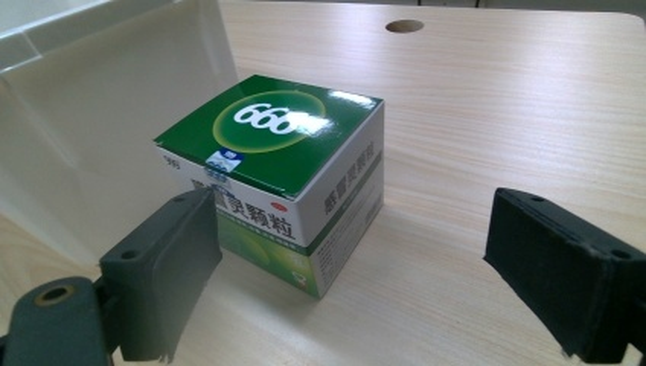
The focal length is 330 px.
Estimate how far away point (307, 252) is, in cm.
14.6
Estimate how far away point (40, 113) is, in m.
0.145
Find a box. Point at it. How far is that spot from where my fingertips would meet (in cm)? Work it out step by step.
Where the fingertips would meet: at (348, 202), depth ~ 11.2 cm
Box: at (285, 173), depth ~ 13.2 cm
Forward = object depth - fingertip depth = 13.2 - 11.2 = 2.0 cm
Right of the fingertips ~ -2.3 cm
Down from the fingertips ~ -1.0 cm
Straight-line distance = sqrt(forward**2 + right**2 + down**2) = sqrt(2.0**2 + (-2.3)**2 + (-1.0)**2) = 3.2 cm
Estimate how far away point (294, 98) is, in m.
0.172
